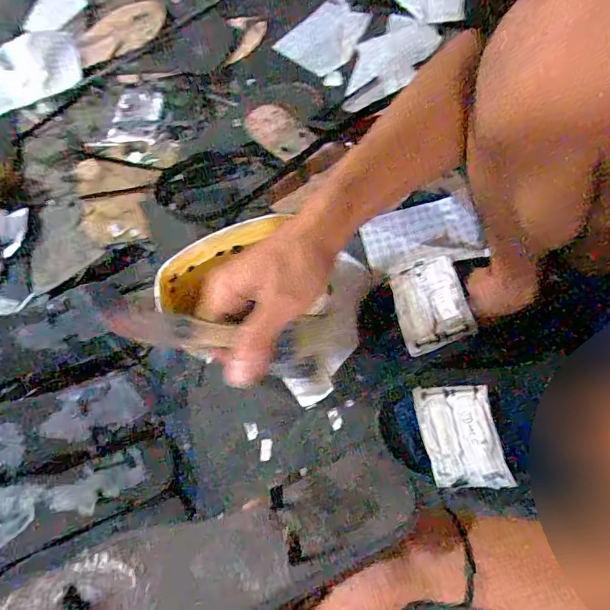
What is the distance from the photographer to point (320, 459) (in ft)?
1.753

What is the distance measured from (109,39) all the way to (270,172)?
39.6 cm

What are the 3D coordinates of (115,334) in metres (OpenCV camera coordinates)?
(-0.242, 0.038, 0.580)

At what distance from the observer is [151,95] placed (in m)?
0.725

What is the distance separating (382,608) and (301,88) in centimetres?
67.3

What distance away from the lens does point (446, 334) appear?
1.727 feet

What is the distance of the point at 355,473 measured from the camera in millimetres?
526

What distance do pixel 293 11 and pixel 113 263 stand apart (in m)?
0.509

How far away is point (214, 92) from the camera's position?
0.720m

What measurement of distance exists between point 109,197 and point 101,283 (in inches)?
5.35

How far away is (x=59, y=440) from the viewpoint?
53.2cm

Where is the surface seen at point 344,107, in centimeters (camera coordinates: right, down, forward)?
(5.9, -29.6, 68.7)

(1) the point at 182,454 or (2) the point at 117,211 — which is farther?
(2) the point at 117,211

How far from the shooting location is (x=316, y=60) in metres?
0.725

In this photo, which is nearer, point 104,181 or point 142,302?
point 142,302

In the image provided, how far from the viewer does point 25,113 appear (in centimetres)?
73.1

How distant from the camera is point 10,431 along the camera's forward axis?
0.521 m

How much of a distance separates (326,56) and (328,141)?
175 millimetres

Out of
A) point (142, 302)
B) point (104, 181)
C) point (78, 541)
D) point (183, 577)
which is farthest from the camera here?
point (104, 181)

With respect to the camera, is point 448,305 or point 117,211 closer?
point 448,305

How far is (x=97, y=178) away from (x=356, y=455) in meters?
0.534

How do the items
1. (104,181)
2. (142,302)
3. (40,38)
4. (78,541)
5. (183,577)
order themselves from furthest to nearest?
1. (40,38)
2. (104,181)
3. (142,302)
4. (78,541)
5. (183,577)

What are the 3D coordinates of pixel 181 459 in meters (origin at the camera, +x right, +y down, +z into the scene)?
(-0.147, 0.183, 0.538)
